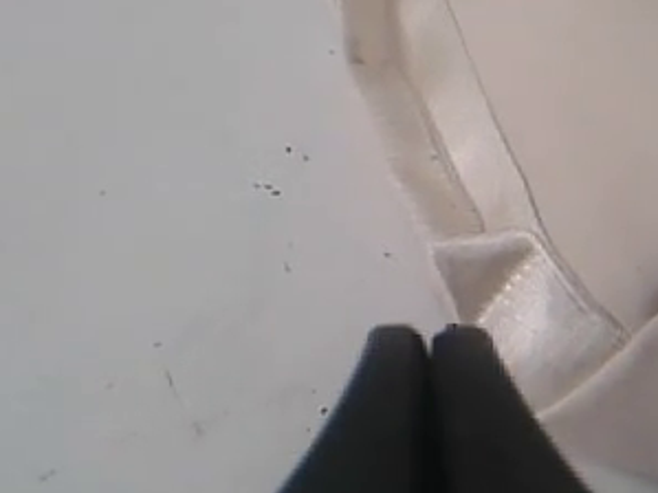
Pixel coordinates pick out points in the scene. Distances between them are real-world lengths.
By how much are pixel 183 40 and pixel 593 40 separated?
6.40 inches

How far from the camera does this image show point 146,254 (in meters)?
0.314

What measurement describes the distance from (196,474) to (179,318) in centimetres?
4.7

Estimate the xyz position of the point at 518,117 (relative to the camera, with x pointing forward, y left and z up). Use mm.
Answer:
(276, -49, 33)

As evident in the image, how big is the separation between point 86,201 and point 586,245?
0.156 metres

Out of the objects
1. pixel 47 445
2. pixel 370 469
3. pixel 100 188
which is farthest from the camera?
pixel 100 188

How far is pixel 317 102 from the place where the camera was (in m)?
0.351

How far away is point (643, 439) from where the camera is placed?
0.808ft

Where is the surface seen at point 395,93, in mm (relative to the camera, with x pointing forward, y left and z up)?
(312, -19, 44)

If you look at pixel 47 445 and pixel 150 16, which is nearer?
pixel 47 445

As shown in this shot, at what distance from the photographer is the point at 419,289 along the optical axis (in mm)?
297

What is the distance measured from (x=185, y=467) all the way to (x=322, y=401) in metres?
0.035

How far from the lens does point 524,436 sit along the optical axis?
0.307 ft

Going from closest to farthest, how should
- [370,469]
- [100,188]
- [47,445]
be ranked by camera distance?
[370,469], [47,445], [100,188]

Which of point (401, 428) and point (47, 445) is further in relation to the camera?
point (47, 445)

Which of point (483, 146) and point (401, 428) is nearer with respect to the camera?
point (401, 428)

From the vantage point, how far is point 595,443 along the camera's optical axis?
0.257 metres

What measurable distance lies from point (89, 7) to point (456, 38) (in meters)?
0.157

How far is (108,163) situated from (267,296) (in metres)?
0.076

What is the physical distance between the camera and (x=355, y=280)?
0.987 feet

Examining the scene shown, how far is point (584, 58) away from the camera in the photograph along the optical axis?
0.888 feet

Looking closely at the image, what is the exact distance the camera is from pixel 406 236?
0.309m

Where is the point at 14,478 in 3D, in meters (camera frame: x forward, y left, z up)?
(0.271, 0.073, -0.053)
